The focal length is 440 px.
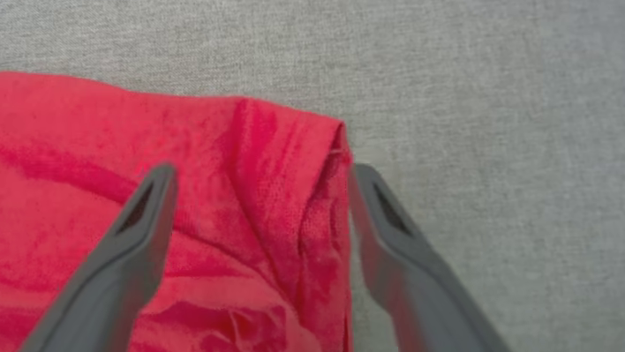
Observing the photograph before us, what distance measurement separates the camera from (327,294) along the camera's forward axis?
16.0cm

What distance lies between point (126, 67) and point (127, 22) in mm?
21

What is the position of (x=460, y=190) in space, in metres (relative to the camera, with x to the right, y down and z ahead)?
(0.055, 0.005, 0.172)

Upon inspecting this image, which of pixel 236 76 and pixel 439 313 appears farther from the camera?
pixel 236 76

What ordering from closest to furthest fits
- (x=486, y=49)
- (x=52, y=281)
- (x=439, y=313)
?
(x=439, y=313), (x=52, y=281), (x=486, y=49)

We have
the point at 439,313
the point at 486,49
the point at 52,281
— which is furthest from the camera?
the point at 486,49

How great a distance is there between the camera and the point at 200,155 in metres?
0.158

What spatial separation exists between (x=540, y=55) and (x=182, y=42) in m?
0.144

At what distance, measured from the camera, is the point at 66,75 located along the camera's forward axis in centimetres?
16.9

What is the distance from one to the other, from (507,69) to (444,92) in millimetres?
27

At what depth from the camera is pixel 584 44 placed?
182 mm

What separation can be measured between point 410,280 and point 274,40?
0.412 ft

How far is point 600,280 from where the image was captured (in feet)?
0.560

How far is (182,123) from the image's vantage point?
159mm

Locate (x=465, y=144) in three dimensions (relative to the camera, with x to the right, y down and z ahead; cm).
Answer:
(5.8, -1.2, 17.4)

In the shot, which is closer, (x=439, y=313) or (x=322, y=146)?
(x=439, y=313)

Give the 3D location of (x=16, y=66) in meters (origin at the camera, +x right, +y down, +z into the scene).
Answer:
(-0.128, -0.047, 0.169)

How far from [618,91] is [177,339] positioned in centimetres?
19.2

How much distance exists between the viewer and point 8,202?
15.6 centimetres

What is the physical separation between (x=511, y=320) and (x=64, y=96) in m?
0.187

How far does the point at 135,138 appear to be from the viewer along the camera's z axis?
15.7cm

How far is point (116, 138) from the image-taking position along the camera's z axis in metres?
0.156
